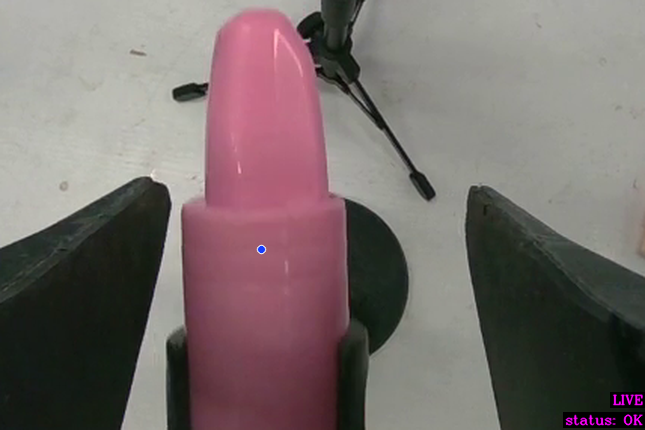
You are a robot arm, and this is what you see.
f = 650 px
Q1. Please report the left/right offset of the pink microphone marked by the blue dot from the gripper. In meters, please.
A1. 0.007 m left

